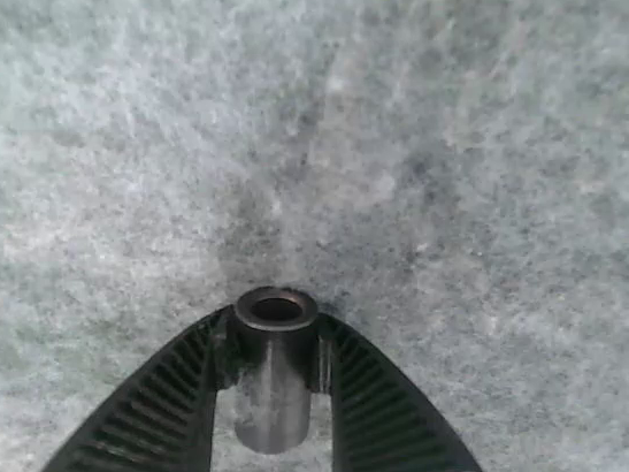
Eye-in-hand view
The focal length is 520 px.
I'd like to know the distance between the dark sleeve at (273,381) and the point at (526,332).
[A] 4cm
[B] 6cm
B
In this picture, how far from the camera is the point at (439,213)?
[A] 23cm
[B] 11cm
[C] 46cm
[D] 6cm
B
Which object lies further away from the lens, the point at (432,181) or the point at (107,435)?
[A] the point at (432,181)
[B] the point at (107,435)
A
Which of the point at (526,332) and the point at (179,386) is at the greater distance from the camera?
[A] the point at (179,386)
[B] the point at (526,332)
B
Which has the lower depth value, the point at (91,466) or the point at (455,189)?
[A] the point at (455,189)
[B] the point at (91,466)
B
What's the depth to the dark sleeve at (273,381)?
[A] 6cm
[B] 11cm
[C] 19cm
B
